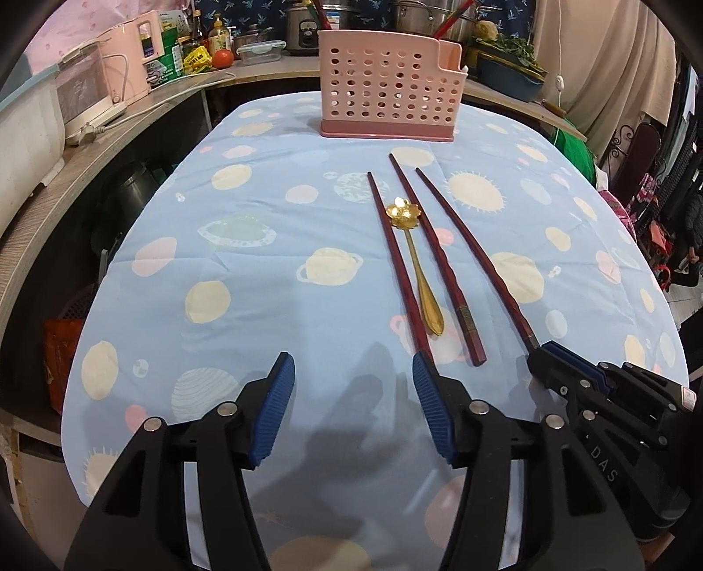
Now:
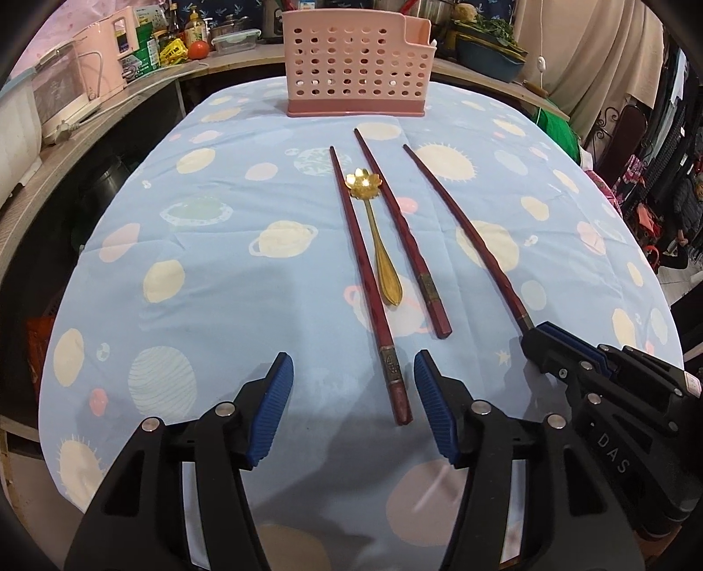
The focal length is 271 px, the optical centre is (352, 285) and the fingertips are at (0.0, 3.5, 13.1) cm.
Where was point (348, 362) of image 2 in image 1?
[393, 387]
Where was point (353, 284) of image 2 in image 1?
[399, 314]
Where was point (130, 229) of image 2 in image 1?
[166, 243]
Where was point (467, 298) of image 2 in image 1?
[499, 328]
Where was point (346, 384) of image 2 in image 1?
[392, 407]
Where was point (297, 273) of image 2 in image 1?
[345, 301]
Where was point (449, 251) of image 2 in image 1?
[483, 283]
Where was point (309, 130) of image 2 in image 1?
[345, 152]
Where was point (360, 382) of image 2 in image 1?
[405, 405]
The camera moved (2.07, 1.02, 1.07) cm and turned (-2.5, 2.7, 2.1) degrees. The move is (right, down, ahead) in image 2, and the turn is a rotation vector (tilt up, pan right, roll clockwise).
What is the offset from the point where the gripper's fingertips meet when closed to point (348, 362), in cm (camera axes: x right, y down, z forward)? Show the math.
Match in image 1: (393, 387)
Lens distortion: too large to triangulate
Estimated depth ≈ 13.1 cm
Right of the camera ≈ -0.2 cm
Down from the camera ≈ 3.9 cm
Offset = (right, down, depth) - fingertips = (-0.2, 3.9, 13.1) - (0.0, 3.5, 13.1) = (-0.2, 0.4, 0.0) cm
Between the fingers? yes
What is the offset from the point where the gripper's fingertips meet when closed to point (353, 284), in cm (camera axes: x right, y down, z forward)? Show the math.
Match in image 1: (399, 314)
Lens distortion: small
Corrected for the turn = (399, 314) rotated by (2.5, -2.7, -2.1) degrees = (387, 300)
Parallax in x = 387 - 353 = 34 px
Pixels from centre = 387 - 352 = 35 px
Depth = (focal length · move right - pixels from centre · move ahead) / parallax = (271 · 2.07 - 35 · 1.07) / 34 = (560.97 - 37.45) / 34 = 523.52 / 34 = 15.4 cm
Right of the camera = (x - centre x) · depth / focal length = (353 - 352) · 15.4 / 271 = 0.1 cm
Down from the camera = (y - centre y) · depth / focal length = (284 - 285) · 15.4 / 271 = -0.1 cm
Offset = (right, down, depth) - fingertips = (0.1, -0.1, 15.4) - (0.0, 3.5, 13.1) = (0.1, -3.6, 2.3) cm
Between the fingers? no
